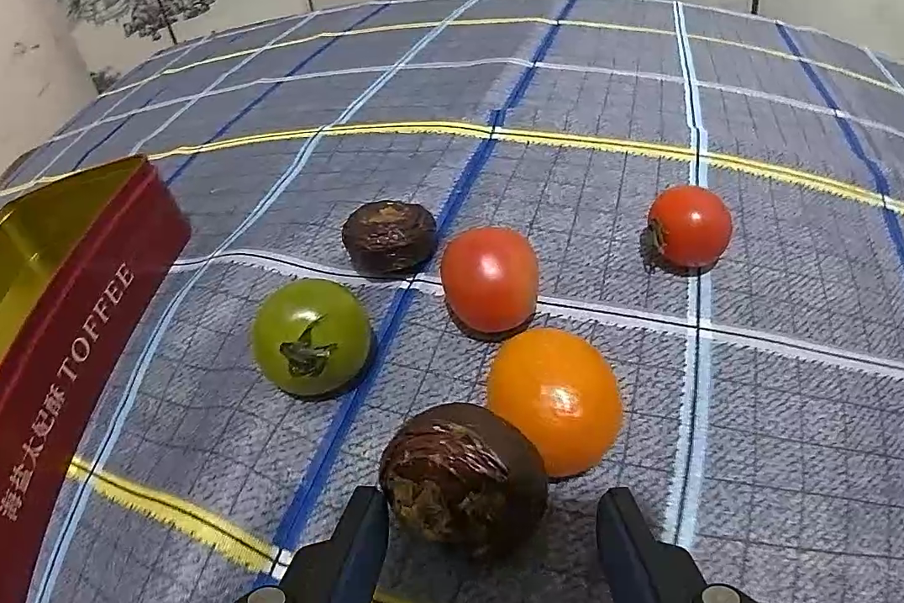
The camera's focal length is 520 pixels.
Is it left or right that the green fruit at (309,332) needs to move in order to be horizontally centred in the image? right
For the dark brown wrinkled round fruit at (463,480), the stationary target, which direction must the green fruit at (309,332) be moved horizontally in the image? right
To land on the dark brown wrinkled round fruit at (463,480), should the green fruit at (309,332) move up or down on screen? down
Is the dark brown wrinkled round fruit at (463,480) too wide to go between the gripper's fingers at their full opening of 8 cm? no
